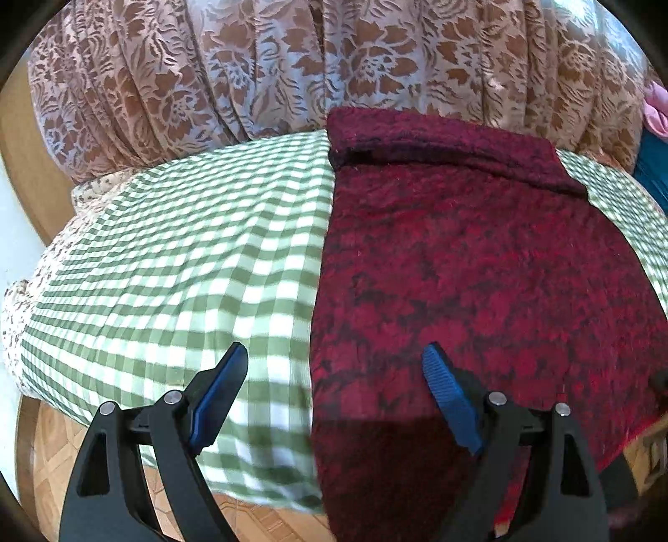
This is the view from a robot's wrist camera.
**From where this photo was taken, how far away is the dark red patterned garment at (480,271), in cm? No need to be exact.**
16 centimeters

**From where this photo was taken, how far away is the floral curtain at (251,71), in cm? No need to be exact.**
36 centimeters

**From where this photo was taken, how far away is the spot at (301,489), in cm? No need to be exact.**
12 centimeters

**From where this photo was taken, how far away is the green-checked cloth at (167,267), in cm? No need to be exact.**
24 centimeters

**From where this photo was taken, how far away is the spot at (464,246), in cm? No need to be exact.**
18 centimeters

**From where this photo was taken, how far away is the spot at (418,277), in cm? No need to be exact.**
16 centimeters

